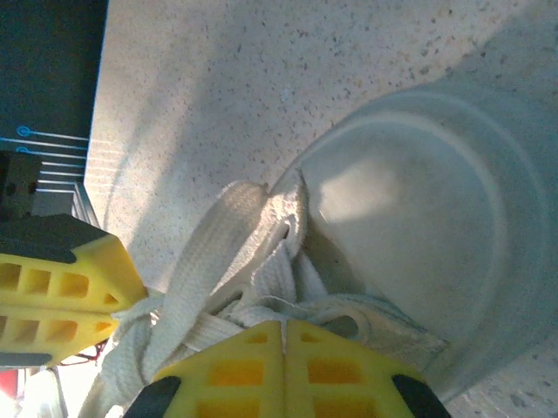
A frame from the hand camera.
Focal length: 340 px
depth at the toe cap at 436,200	3.0 inches
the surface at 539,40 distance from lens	4.1 inches
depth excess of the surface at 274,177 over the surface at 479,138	5.0 inches
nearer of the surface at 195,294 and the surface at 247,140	the surface at 195,294
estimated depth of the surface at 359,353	2.8 inches
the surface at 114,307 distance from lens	5.6 inches
